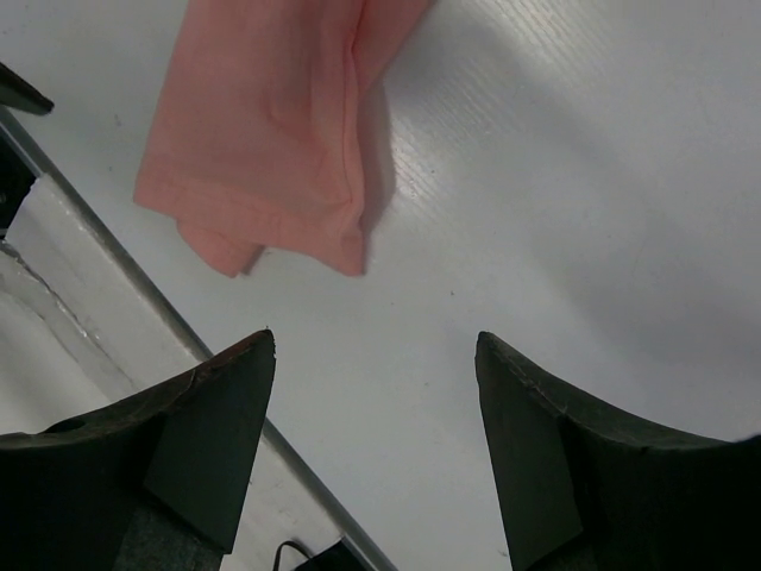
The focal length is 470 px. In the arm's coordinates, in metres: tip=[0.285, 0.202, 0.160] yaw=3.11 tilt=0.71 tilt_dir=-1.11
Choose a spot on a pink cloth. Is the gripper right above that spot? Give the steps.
Pink cloth: pixel (252, 159)
Where the gripper would land: (476, 253)
Offset right in the picture ≈ -0.153 m
Offset up in the picture ≈ 0.054 m
Picture right, in the arm's axes = (cos(yaw), sin(yaw)) = (cos(3.11), sin(3.11)) = (-1.000, 0.032)
Picture up, in the arm's axes = (-sin(yaw), cos(yaw)) = (-0.032, -1.000)
Move = offset right * picture right + offset up * picture up = -0.153 * (-1.000, 0.032) + 0.054 * (-0.032, -1.000) = (0.151, -0.059) m
Goal = tip + move = (0.285, 0.202) + (0.151, -0.059) = (0.436, 0.143) m
Length of the move = sqrt(0.151^2 + (-0.059)^2) = 0.162 m
Lined up (within 0.02 m)? 0.162 >= 0.02, so no
